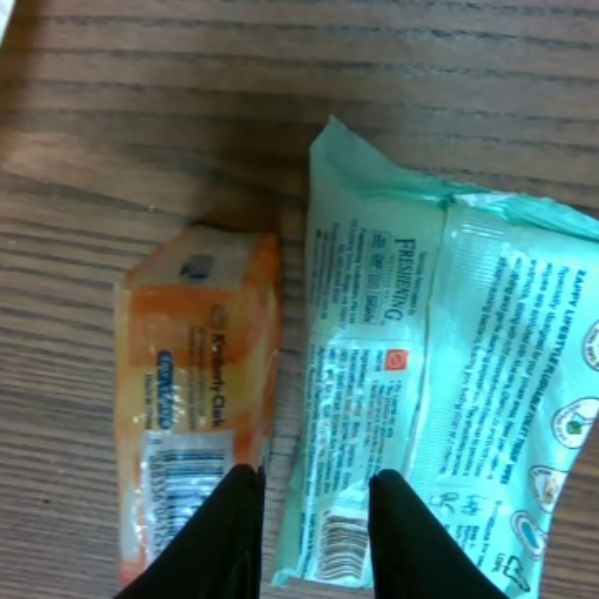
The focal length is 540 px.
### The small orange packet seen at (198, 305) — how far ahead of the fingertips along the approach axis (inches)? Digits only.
0.3

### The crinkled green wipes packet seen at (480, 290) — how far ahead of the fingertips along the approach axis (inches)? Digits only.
1.2

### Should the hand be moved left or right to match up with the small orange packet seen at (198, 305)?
left

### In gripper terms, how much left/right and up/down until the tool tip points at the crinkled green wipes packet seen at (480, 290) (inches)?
right by 1.3, then up by 1.0

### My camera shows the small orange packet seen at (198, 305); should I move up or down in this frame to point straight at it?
up

